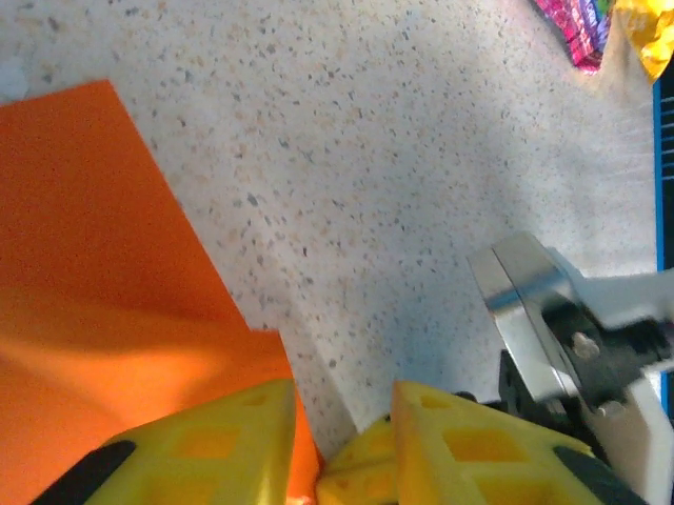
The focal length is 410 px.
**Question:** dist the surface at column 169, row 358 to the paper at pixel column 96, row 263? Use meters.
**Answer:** 0.034

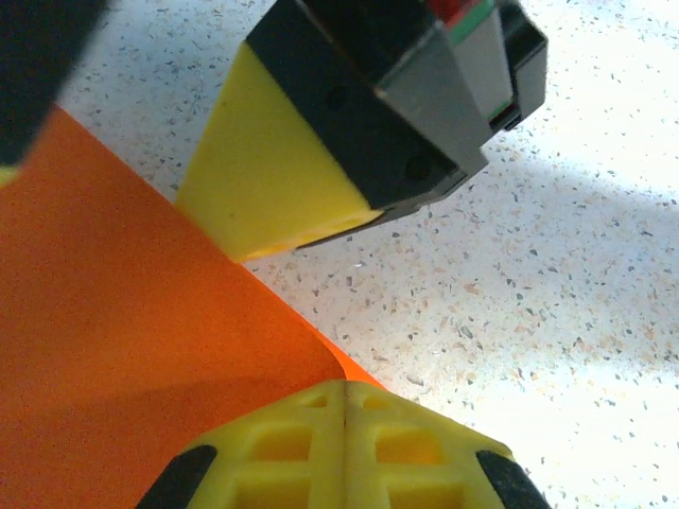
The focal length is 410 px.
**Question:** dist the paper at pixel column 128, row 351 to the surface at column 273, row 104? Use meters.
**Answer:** 0.082

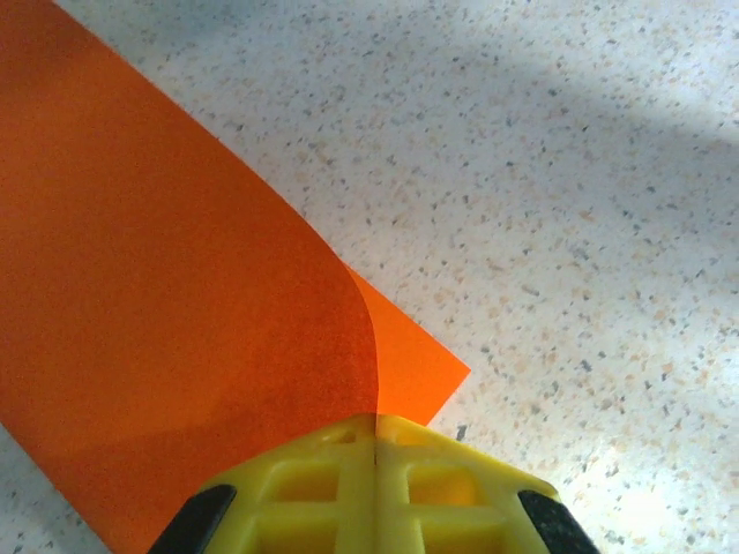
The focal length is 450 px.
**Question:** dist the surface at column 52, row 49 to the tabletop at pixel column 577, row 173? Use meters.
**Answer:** 0.205

